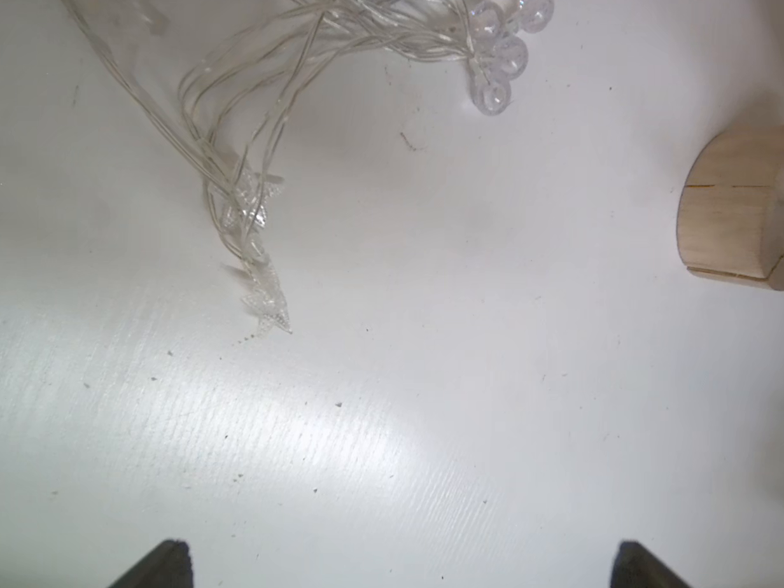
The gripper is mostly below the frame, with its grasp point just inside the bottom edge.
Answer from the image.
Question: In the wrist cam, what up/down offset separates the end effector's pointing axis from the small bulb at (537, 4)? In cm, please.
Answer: up by 12.3

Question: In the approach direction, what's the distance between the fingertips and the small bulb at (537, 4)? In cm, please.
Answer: 18.1

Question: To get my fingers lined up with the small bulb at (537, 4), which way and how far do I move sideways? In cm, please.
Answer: right by 6.4

